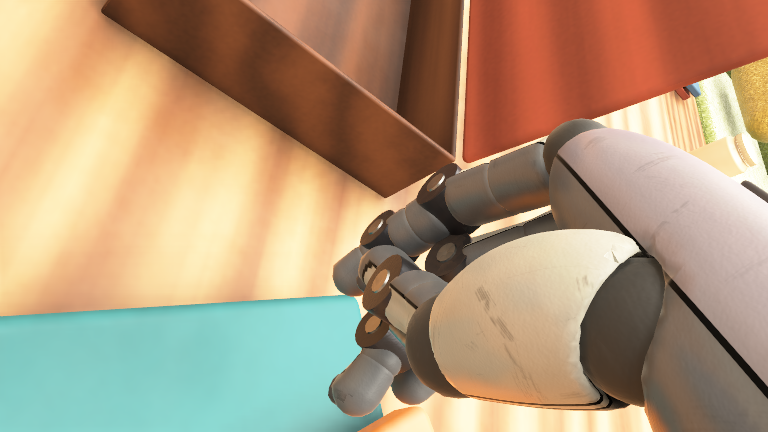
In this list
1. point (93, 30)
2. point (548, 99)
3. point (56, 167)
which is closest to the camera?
point (56, 167)

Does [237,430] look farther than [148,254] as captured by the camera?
No

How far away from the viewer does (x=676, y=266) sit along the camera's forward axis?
0.245 ft

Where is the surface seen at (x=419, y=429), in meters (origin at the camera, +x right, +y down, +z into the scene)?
(0.012, 0.072, 0.216)

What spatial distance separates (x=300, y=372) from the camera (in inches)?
8.35

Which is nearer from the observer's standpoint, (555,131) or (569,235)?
(569,235)

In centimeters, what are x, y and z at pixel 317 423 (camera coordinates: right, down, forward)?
(-2.2, 6.8, 21.0)

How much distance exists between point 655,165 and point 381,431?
0.470ft

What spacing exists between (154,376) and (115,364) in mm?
11

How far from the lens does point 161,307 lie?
0.618ft

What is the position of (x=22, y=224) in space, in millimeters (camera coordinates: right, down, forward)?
(-117, 3, 206)

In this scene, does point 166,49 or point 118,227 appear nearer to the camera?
point 118,227

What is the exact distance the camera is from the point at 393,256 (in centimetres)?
14.2

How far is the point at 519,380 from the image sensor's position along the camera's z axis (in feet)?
0.287

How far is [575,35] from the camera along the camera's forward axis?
30.3 cm

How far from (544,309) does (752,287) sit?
24 mm

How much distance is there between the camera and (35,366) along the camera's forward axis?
0.158 meters

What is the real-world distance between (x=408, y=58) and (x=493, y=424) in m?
0.218

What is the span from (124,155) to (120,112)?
18 millimetres

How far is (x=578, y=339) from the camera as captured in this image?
7.9cm

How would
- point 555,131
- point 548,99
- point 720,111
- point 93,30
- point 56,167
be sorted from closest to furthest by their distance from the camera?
point 555,131, point 56,167, point 93,30, point 548,99, point 720,111

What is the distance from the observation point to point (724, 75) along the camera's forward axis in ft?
9.551

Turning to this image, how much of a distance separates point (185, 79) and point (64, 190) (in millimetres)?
78
